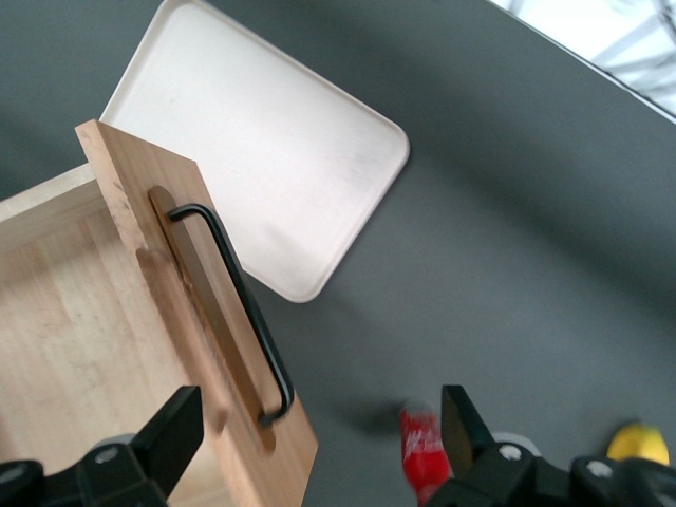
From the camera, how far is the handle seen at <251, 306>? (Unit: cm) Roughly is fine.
24 cm
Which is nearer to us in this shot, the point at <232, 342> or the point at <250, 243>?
the point at <232, 342>
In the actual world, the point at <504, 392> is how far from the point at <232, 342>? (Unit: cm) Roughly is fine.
43 cm
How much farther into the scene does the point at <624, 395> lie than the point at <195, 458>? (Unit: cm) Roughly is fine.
22 cm
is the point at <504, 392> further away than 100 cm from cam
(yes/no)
no
